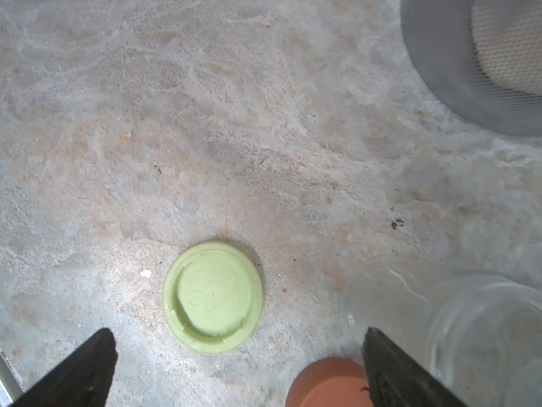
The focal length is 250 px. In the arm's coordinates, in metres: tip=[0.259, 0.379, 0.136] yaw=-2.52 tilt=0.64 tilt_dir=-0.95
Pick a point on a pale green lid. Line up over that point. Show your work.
Pale green lid: pixel (213, 297)
Where the gripper would land: (234, 288)
Error right in the picture ≈ -0.017 m
Error up in the picture ≈ -0.007 m
Picture right, in the arm's axes = (cos(yaw), sin(yaw)) = (cos(-2.52), sin(-2.52)) = (-0.813, -0.582)
Picture up, in the arm's axes = (-sin(yaw), cos(yaw)) = (0.582, -0.813)
Move = error right × picture right + error up × picture up = -0.017 × (-0.813, -0.582) + (-0.007) × (0.582, -0.813) = (0.010, 0.016) m
Goal = tip + move = (0.259, 0.379) + (0.010, 0.016) = (0.269, 0.395) m
Length of the move = √(0.010² + 0.016²) = 0.019 m
Lined up before the move (within 0.02 m)? 0.019 < 0.02, so yes
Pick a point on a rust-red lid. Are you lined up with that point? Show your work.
Rust-red lid: pixel (325, 383)
Where the gripper would land: (234, 288)
Error right in the picture ≈ 0.071 m
Error up in the picture ≈ -0.066 m
Picture right, in the arm's axes = (cos(yaw), sin(yaw)) = (cos(-2.52), sin(-2.52)) = (-0.813, -0.582)
Picture up, in the arm's axes = (-sin(yaw), cos(yaw)) = (0.582, -0.813)
Move = error right × picture right + error up × picture up = 0.071 × (-0.813, -0.582) + (-0.066) × (0.582, -0.813) = (-0.096, 0.012) m
Goal = tip + move = (0.259, 0.379) + (-0.096, 0.012) = (0.163, 0.391) m
Length of the move = √((-0.096)² + 0.012²) = 0.097 m
Lined up (within 0.02 m)? 0.097 ≥ 0.02, so no
